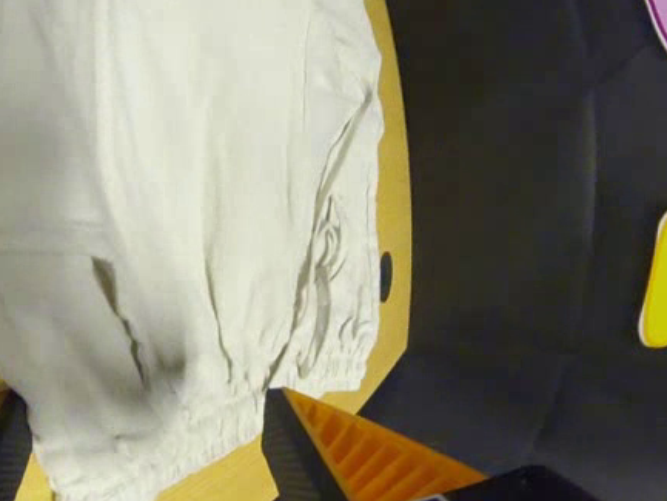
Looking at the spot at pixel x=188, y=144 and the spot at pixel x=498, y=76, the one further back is the spot at pixel x=498, y=76.
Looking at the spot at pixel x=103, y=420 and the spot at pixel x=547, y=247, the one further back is the spot at pixel x=547, y=247.
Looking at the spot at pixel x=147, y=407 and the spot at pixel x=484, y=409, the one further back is the spot at pixel x=484, y=409.
